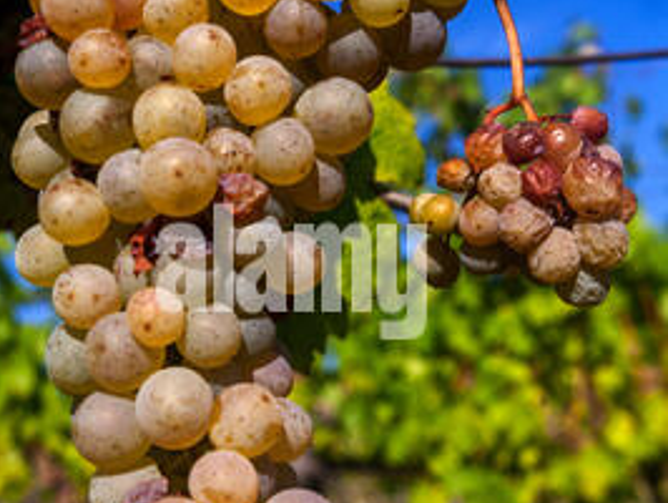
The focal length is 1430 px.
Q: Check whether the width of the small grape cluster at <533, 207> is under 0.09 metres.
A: yes
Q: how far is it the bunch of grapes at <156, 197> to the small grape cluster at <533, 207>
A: 0.067 metres
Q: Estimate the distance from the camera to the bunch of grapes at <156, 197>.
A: 0.237 metres
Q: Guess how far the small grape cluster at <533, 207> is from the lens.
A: 0.253 metres
